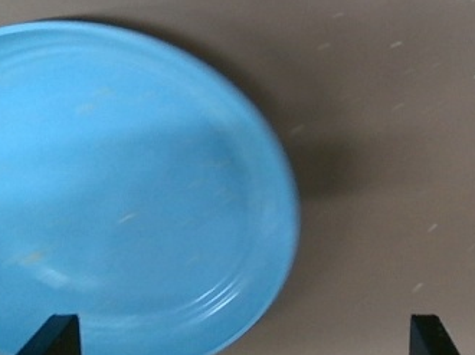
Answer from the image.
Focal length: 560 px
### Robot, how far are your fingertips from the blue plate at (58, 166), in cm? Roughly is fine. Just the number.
15

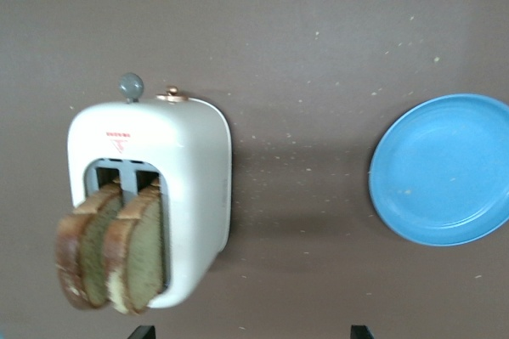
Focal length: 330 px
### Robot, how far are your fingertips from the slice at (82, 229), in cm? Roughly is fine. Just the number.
19

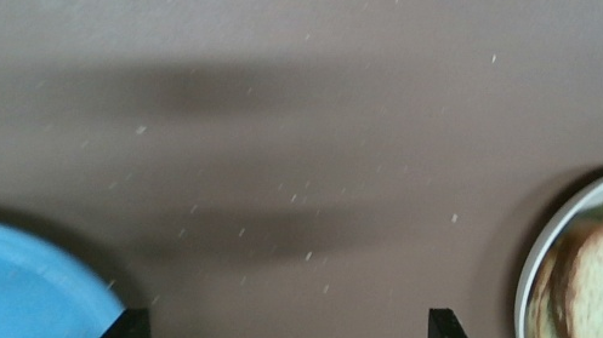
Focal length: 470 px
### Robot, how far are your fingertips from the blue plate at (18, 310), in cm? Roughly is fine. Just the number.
17

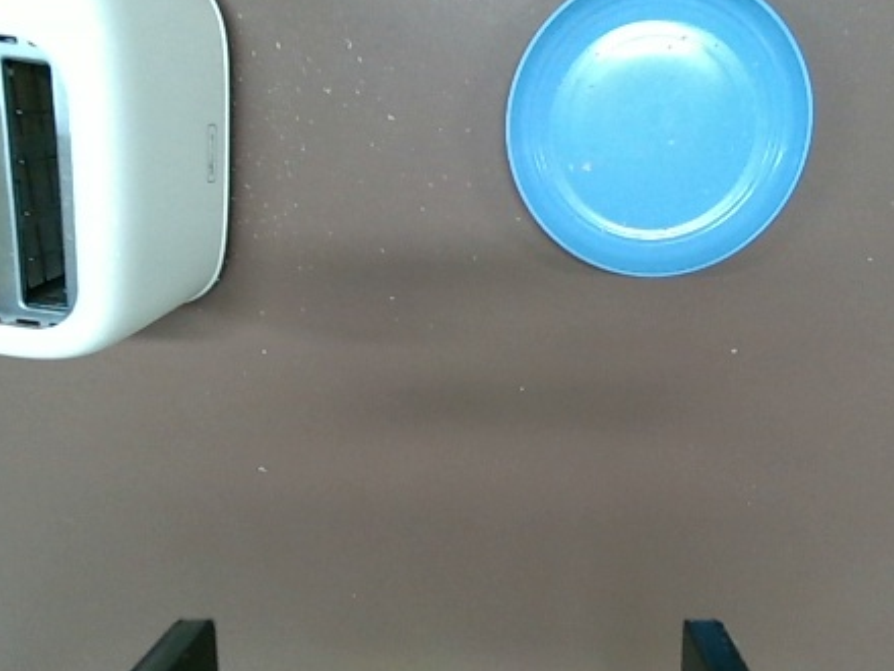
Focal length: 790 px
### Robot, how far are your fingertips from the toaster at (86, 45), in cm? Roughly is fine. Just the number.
36

